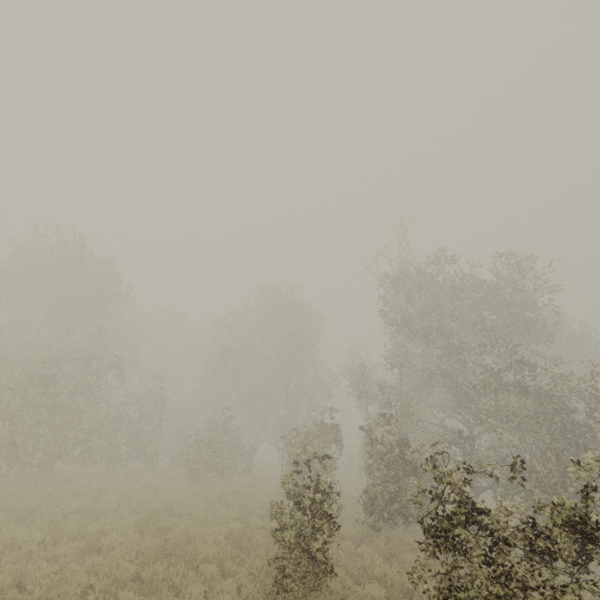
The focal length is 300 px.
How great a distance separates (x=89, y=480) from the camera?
1531 cm

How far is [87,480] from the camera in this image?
14844 mm

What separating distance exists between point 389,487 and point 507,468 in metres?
10.00

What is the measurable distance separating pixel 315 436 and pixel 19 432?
45.4 ft

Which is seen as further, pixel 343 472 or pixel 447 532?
pixel 343 472

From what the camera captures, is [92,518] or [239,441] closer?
[92,518]

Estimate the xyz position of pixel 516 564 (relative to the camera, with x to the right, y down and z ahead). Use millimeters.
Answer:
(3202, 3924, 4445)

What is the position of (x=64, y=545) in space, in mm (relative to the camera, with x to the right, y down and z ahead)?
(-6180, 6426, 7863)

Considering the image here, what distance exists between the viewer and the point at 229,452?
20.8 m

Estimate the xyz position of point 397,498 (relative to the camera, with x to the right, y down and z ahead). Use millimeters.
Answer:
(3838, 7843, 11867)

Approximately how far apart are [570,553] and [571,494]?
1046 cm

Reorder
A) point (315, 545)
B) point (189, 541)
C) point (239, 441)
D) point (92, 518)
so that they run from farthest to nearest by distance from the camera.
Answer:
point (239, 441) > point (92, 518) > point (189, 541) > point (315, 545)

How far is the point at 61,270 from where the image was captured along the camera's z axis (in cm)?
2088

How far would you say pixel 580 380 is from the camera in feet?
38.3

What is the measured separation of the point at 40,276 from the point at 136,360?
30.0 feet

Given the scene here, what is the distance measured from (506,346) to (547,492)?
5472 millimetres

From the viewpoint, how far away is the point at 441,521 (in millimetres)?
4773

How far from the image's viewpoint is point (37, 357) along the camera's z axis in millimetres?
14602

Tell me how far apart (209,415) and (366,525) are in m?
19.9

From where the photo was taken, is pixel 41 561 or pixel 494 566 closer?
pixel 494 566

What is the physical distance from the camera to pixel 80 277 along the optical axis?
845 inches

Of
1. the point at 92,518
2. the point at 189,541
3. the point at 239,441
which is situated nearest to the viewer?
the point at 189,541
